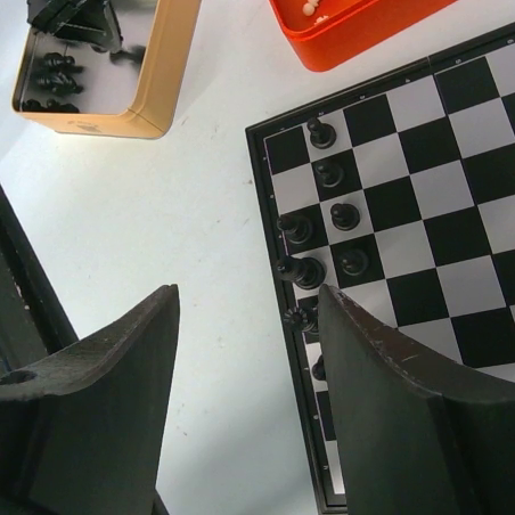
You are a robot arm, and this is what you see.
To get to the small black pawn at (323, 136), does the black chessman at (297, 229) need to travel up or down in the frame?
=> up
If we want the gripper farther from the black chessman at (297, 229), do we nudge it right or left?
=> left
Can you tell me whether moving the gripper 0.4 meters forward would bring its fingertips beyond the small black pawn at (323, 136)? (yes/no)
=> yes
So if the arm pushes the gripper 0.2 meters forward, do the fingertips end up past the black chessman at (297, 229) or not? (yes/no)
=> yes
